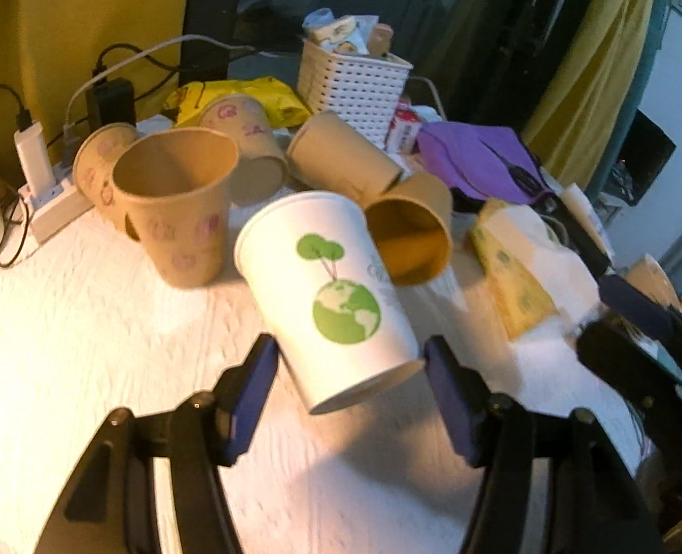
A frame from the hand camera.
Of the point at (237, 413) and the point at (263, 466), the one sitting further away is the point at (263, 466).
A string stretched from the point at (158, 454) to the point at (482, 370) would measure eight inches.
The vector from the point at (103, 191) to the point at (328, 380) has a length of eight inches.
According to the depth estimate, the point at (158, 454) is three inches from the camera.
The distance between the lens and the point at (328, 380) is four inches.
